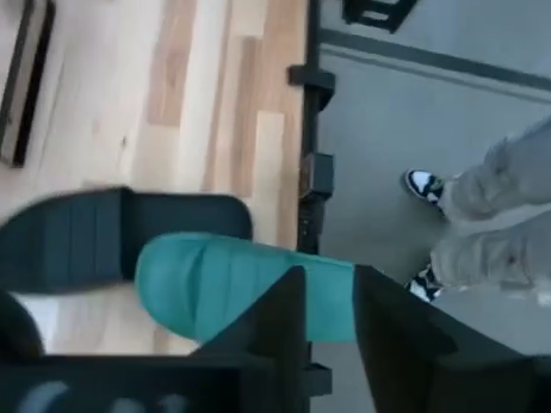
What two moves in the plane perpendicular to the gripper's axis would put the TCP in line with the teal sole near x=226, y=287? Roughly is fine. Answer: Left by 7 cm / down by 12 cm
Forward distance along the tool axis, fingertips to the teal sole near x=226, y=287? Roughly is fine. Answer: About 21 cm
